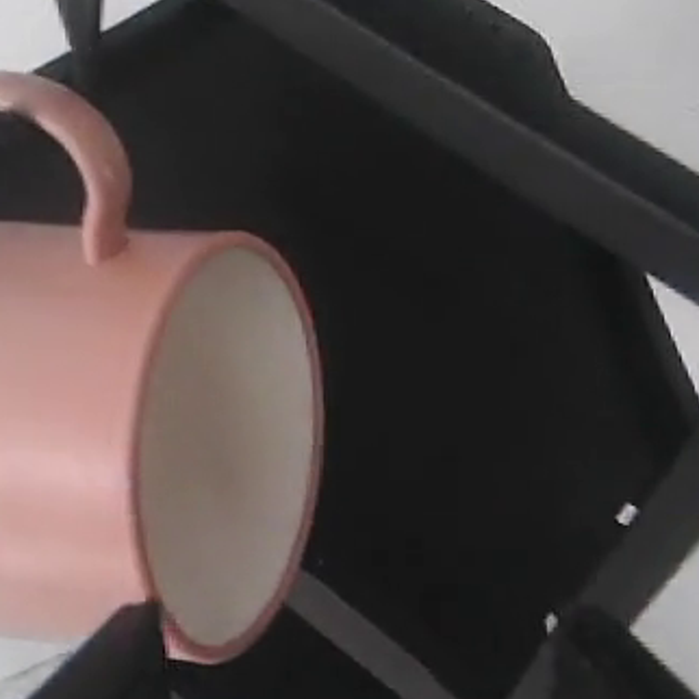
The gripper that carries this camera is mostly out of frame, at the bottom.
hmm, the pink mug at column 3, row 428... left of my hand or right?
left
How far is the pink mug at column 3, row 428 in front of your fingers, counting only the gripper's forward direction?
2.7 inches
